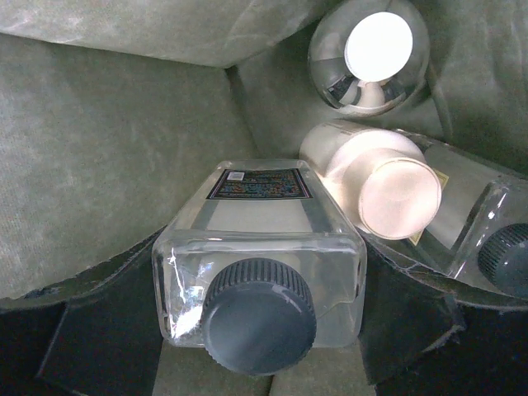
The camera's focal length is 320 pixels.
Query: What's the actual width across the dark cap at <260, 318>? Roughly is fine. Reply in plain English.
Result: My estimate is 3 cm.
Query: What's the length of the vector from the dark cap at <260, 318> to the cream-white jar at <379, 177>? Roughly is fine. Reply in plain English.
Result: roughly 11 cm
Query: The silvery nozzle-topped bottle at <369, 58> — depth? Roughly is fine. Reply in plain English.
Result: That's 15 cm.
